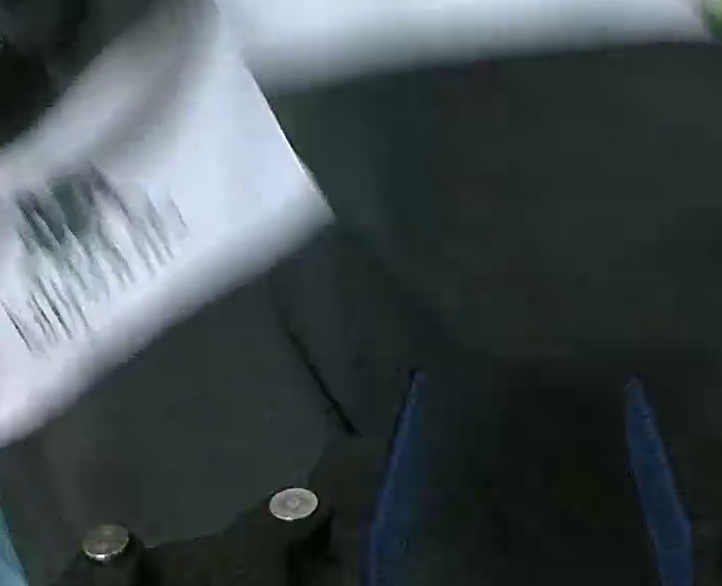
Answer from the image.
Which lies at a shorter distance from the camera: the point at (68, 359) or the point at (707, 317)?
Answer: point at (707, 317)
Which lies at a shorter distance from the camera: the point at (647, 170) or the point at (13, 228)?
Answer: point at (647, 170)
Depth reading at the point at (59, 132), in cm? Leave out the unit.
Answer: 24.5
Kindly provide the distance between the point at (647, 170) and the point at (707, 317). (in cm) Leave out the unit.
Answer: 5.2
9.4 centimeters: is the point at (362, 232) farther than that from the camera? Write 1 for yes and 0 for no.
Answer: 1
